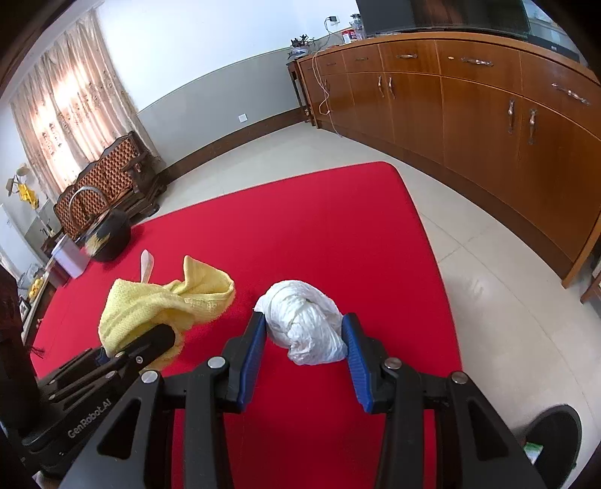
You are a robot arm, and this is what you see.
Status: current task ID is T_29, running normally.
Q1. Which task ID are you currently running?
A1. I am currently running task T_29.

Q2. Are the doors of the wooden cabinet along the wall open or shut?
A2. Shut

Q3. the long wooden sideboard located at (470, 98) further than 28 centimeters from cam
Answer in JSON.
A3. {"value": true}

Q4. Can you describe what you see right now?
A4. A black gripper holds a crumpled white bundle above a cloth-covered table, with another gripper holding a yellow cloth beside it, in a room with a long wooden cabinet, a carved wooden sofa and a curtained window.

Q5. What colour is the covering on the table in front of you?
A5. Bright red

